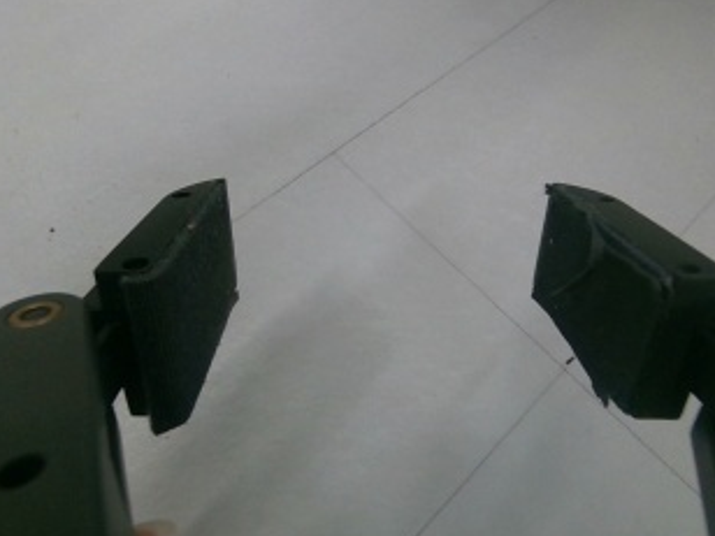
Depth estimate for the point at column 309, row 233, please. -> approx. 14.6 cm
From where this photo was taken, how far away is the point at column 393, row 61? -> approx. 17.8 cm
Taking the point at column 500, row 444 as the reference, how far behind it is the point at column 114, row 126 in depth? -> approx. 3.3 cm
